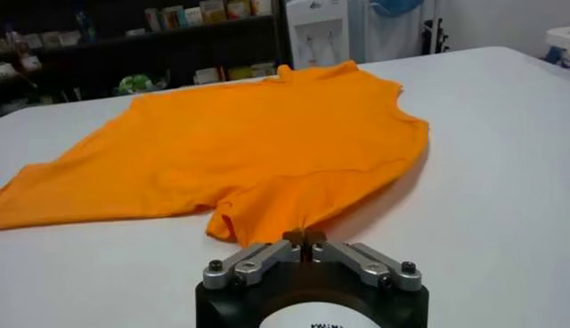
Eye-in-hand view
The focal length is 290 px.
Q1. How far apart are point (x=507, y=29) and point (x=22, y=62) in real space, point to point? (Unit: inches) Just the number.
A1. 110.4

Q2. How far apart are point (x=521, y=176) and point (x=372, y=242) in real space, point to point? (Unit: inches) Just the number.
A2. 6.4

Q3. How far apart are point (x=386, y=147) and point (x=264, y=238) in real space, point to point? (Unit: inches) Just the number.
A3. 7.1

